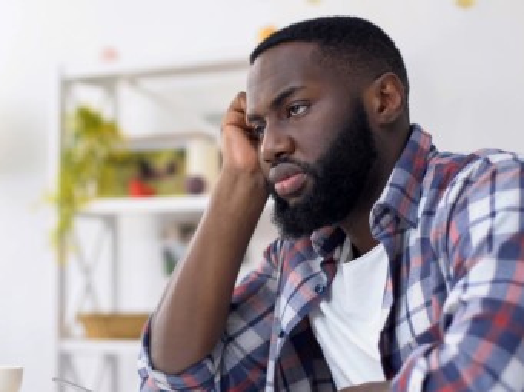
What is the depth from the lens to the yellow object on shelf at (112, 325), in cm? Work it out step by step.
Opposite edges: (77, 318), (148, 318)
True size across the view ≈ 21.1 cm
Apparent size = 148 - 77 = 71 px
Focal length ≈ 1120 px
Depth = focal length · true size / apparent size = 1120 · 21.1 / 71 = 332.8 cm
